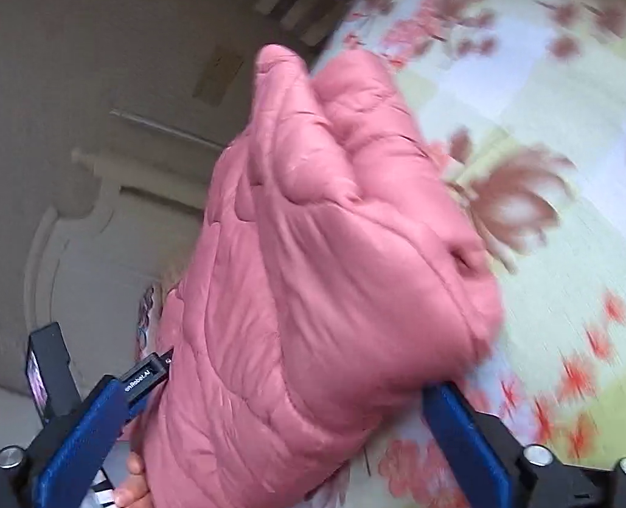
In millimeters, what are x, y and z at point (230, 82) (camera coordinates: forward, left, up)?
(1033, 235, 519)

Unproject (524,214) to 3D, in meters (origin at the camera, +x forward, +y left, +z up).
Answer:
(0.123, -0.078, 0.016)

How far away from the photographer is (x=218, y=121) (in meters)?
1.097

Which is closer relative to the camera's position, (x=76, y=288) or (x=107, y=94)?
(x=107, y=94)

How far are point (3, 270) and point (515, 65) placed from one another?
1.838m

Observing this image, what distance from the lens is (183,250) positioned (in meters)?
1.316

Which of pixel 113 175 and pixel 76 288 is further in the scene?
pixel 76 288

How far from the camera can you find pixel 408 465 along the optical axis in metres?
0.134

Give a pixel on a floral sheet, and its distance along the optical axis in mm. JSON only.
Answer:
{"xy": [580, 422], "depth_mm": 81}

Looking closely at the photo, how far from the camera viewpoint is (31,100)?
0.889 m

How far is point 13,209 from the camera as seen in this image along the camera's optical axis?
1.103m

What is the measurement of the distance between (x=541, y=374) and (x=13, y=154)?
1.471 meters

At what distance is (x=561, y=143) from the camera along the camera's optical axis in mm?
109

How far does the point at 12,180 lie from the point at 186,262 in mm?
753

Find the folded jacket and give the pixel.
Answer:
(306, 288)

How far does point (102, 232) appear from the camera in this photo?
122.4 centimetres

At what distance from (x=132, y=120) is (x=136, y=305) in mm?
806

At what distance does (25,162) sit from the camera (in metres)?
1.011

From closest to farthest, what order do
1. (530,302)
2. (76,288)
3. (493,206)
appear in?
1. (530,302)
2. (493,206)
3. (76,288)
